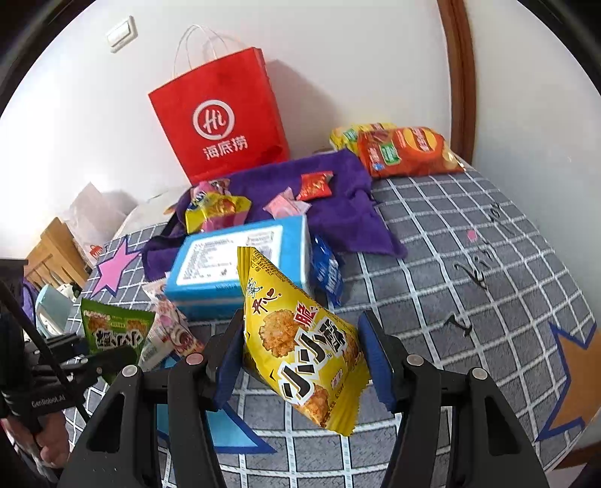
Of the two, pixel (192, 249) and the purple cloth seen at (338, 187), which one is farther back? The purple cloth seen at (338, 187)
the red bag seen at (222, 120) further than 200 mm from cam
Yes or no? Yes
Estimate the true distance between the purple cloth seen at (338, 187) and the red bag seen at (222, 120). Approx. 255 mm
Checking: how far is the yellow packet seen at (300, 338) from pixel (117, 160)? Approx. 747 mm
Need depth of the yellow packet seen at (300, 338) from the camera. Approx. 83 mm
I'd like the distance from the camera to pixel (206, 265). Approx. 220 mm
